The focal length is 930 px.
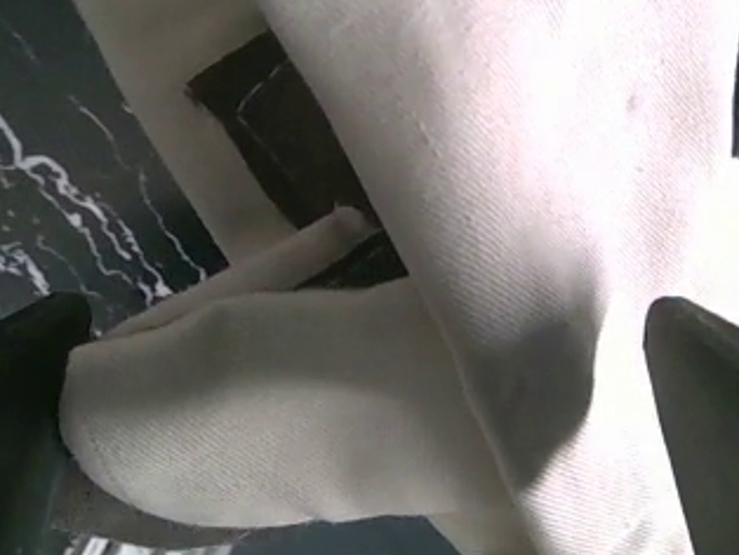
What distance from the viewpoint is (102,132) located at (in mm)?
503

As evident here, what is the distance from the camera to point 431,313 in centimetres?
12.6

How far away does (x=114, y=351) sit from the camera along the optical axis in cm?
13.1

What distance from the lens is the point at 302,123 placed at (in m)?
0.135

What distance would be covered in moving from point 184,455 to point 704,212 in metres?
0.099

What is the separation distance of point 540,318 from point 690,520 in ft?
0.118

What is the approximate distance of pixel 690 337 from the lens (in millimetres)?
130

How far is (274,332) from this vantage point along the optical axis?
5.00 inches

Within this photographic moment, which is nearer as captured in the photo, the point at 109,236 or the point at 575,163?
the point at 575,163

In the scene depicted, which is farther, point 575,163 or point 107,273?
point 107,273

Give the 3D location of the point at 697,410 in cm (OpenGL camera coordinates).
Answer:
(4.5, -1.8, -12.8)

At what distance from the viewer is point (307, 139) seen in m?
0.136

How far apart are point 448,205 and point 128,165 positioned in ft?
1.415

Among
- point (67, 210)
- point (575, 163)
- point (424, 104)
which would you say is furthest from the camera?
point (67, 210)

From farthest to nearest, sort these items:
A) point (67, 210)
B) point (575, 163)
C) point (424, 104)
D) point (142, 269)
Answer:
point (142, 269), point (67, 210), point (575, 163), point (424, 104)

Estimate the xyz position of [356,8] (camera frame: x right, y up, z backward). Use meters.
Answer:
(-0.001, 0.031, -0.104)

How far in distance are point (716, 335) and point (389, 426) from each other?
0.149 ft

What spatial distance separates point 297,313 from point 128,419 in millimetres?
27

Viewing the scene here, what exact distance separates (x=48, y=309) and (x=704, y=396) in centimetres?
9.6

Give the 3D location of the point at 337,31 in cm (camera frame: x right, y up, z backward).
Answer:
(-0.4, 2.8, -10.5)

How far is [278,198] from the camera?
142 millimetres

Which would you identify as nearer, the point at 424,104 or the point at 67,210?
the point at 424,104

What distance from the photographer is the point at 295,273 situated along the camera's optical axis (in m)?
0.139
